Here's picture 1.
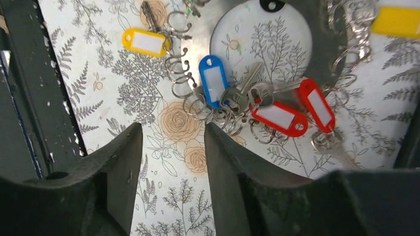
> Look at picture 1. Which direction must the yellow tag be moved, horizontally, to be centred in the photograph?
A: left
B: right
B
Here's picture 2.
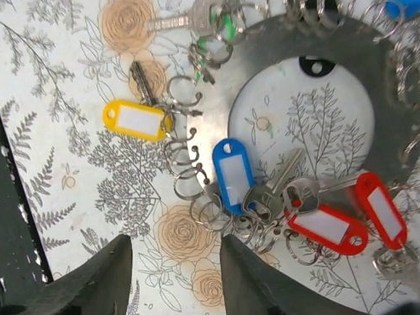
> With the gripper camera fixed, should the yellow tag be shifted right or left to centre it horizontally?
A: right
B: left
A
